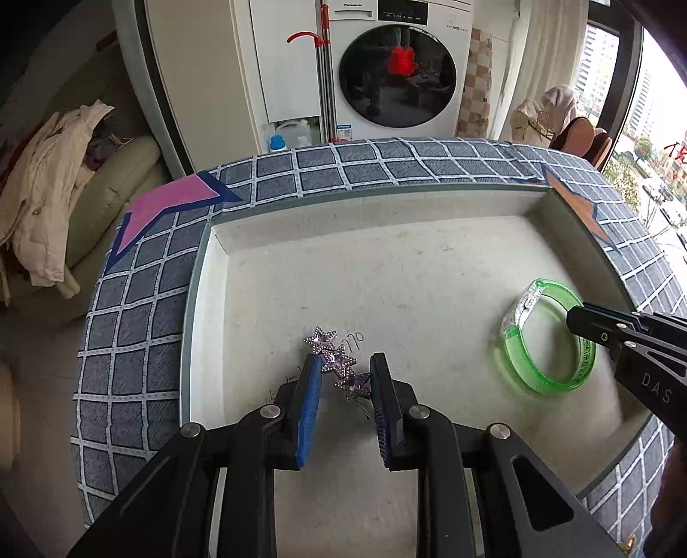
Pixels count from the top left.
Say which is nearer to the lens: the surface at (454, 136) or the surface at (387, 188). Answer in a sentence. The surface at (387, 188) is closest.
Out of the surface at (179, 475) and the surface at (279, 376), which is closer in? Answer in a sentence. That would be the surface at (179, 475).
Tell me if the surface at (243, 232) is nearer to the camera than 40 cm. Yes.
Is it the surface at (313, 66) or the surface at (390, 490) that's closer to the camera? Answer in a sentence. The nearer one is the surface at (390, 490).
Based on this photo, what's the distance between the surface at (454, 136) and the surface at (179, 475)? Tell me briefly. Approximately 141.3 cm.
